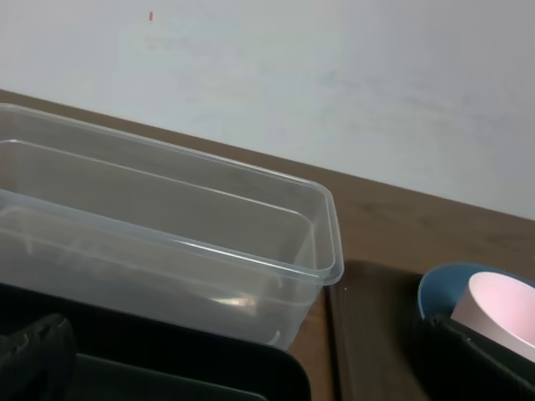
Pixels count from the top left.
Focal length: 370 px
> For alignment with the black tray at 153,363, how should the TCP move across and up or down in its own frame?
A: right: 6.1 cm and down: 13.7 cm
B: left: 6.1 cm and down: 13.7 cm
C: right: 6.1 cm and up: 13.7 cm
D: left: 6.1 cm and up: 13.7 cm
B
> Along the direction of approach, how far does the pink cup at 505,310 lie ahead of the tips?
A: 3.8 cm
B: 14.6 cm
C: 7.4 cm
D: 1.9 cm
B
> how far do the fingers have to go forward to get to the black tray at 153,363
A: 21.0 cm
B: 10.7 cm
B
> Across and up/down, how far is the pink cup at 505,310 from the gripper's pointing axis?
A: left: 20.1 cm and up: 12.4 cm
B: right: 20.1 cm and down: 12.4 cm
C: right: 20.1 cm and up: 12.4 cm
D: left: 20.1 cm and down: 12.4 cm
B
